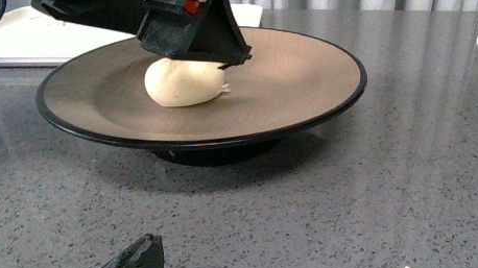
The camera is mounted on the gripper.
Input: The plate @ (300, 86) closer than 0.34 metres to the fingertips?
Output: Yes
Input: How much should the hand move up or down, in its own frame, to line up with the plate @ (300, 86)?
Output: Down: 0.049 metres
